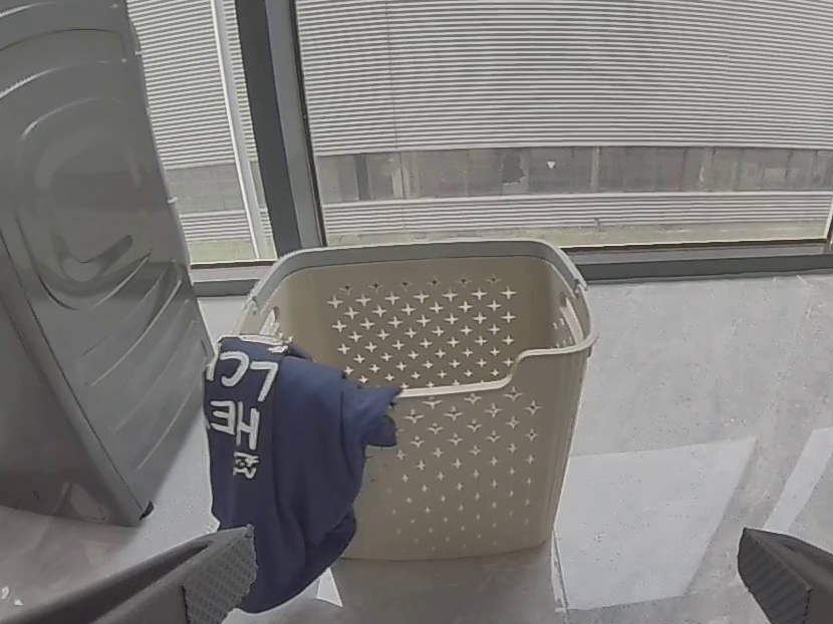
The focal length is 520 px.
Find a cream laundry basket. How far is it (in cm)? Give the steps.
Position in the image: (485, 347)
Edge pixels: (410, 244), (434, 560)
Apparent size = sqrt((434 - 410)^2 + (560 - 244)^2) = 317 px
True size ≈ 42.2 cm
Depth = focal length * true size / apparent size = 520 * 42.2 / 317 = 69.2 cm
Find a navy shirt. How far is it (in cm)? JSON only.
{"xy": [279, 456], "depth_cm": 45.0}
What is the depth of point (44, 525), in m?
0.637
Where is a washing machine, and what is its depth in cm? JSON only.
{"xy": [41, 206], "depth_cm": 50.6}
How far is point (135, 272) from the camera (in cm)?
70.7
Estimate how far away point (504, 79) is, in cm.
116.7
